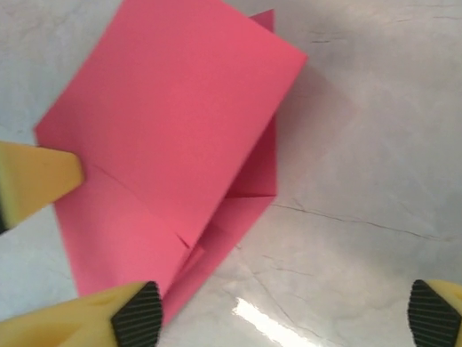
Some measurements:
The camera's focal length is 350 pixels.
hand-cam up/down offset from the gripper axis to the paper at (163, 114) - Up 22 millimetres.
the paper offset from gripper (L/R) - Left 56 millimetres.
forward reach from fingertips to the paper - 91 millimetres.
